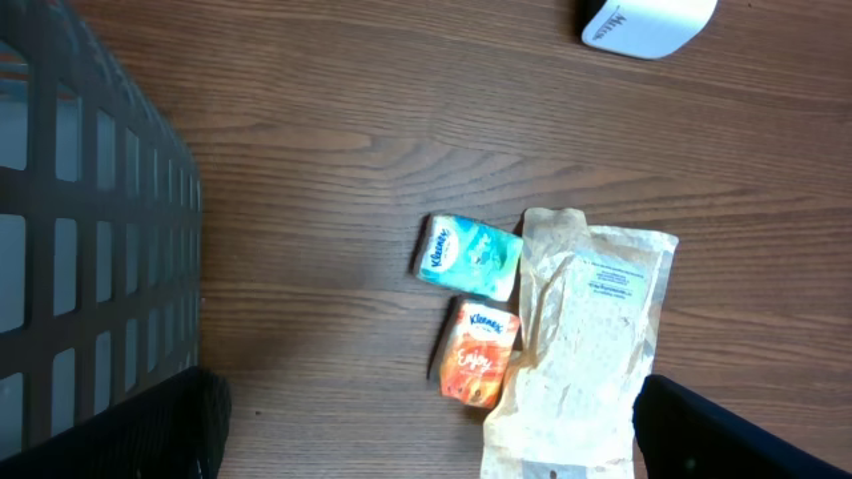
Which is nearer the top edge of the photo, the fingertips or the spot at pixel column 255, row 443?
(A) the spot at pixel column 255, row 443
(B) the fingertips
B

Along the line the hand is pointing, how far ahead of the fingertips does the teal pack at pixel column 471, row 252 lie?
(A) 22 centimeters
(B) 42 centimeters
A

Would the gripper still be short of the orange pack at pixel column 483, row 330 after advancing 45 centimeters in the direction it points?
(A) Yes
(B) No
B

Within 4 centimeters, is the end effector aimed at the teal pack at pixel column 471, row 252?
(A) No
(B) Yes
A

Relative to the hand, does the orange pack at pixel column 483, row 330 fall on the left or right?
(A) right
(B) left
A

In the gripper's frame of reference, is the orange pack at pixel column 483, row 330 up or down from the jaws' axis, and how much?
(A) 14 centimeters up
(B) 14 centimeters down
B

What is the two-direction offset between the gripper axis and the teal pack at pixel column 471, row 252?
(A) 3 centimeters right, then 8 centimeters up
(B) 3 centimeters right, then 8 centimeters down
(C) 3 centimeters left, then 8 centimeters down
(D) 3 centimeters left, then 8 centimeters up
B

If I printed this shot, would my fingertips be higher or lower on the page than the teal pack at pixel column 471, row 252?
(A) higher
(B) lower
B

